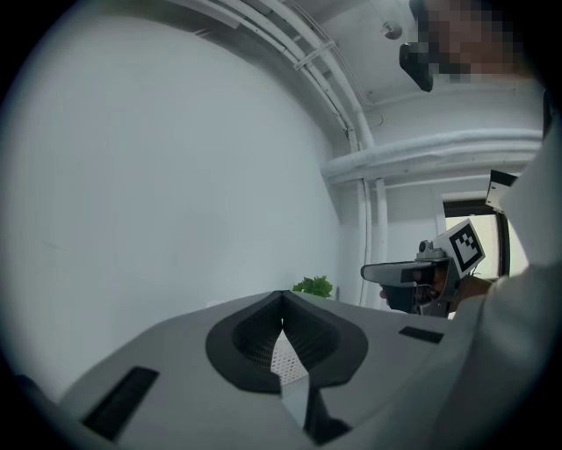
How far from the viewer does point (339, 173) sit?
4.251ft

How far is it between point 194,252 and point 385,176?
63.81 inches

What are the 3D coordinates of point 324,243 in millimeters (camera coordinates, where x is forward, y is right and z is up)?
(1277, 444, -179)

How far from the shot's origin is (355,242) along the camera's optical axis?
1.443 meters

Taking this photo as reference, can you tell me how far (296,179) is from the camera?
1.012 metres

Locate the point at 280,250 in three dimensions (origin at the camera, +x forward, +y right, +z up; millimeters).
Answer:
(857, 4, -164)

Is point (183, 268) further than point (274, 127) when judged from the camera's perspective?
No

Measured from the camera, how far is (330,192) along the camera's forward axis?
4.738 feet

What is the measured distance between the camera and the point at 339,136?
1.639 metres

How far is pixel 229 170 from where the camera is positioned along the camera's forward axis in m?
0.629

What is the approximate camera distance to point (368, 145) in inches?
38.53

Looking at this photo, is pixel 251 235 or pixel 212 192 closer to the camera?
pixel 212 192

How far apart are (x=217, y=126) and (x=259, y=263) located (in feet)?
2.605

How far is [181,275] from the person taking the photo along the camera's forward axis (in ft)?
1.495

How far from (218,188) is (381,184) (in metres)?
1.462

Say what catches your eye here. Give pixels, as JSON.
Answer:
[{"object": "basket", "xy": [287, 359]}]

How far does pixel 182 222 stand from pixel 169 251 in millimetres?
129

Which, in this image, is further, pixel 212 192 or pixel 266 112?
pixel 266 112
